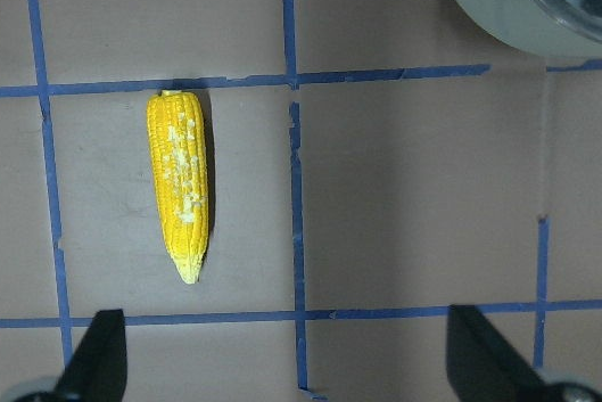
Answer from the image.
How far ahead of the fingertips, in the direction they point, is the corn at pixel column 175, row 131 in cm? Just the number. -> 30.0
How far to the left or right of where the gripper is pointing is the corn in cm? Just the number. Use signs: + is right. -> -7.1
Teleop check: in the wrist view, should I jog up or down to line up with the corn, and how far in cm? Just the number. Use signs: + is down. -> -2.3
